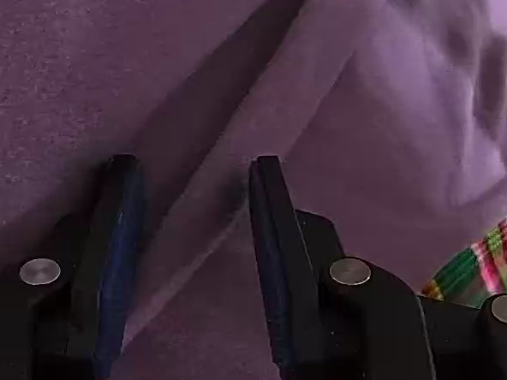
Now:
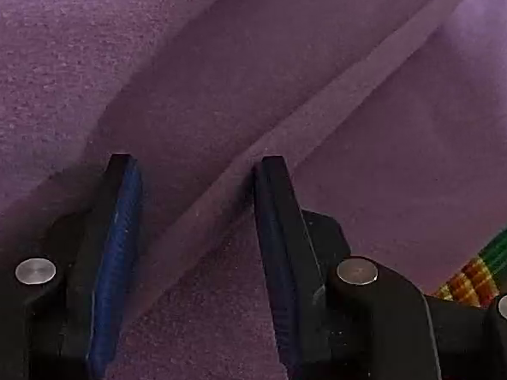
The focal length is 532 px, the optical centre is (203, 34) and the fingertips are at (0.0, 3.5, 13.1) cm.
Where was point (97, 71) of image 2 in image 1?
[155, 79]
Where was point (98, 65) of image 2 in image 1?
[157, 74]
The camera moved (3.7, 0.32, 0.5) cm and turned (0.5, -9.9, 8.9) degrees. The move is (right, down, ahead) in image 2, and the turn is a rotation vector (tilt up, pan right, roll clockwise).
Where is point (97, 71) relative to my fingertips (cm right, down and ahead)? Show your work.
In image 1: (155, 79)
Lens distortion: small
Without the rotation = (155, 79) rotated by (-0.5, 9.9, -8.9) degrees = (255, 83)
Parallax in x = 255 - 97 = 158 px
Pixels from centre = 255 - 203 = 52 px
Depth = (focal length × move right - pixels from centre × move ahead) / parallax = (532 × 3.7 - 52 × 0.5) / 158 = (1968.4 - 26) / 158 = 1942.4 / 158 = 12.3 cm
Right of the camera = (x - centre x) × depth / focal length = (97 - 203) × 12.3 / 532 = -2.5 cm
Down from the camera = (y - centre y) × depth / focal length = (71 - 34) × 12.3 / 532 = 0.9 cm
From the fingertips = (right, down, depth) - fingertips = (-2.5, 0.9, 12.3) - (0.0, 3.5, 13.1) = (-2.5, -2.6, -0.8) cm
Would closing now pinch that exact spot? no
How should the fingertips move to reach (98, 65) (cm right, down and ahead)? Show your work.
In image 1: (157, 74)
Lens distortion: small
Without the rotation = (157, 74) rotated by (-0.5, 9.9, -8.9) degrees = (256, 78)
Parallax in x = 256 - 98 = 158 px
Pixels from centre = 256 - 203 = 53 px
Depth = (focal length × move right - pixels from centre × move ahead) / parallax = (532 × 3.7 - 53 × 0.5) / 158 = (1968.4 - 26.5) / 158 = 1941.9 / 158 = 12.3 cm
Right of the camera = (x - centre x) × depth / focal length = (98 - 203) × 12.3 / 532 = -2.4 cm
Down from the camera = (y - centre y) × depth / focal length = (65 - 34) × 12.3 / 532 = 0.7 cm
From the fingertips = (right, down, depth) - fingertips = (-2.4, 0.7, 12.3) - (0.0, 3.5, 13.1) = (-2.4, -2.8, -0.8) cm
Would closing now pinch that exact spot? no
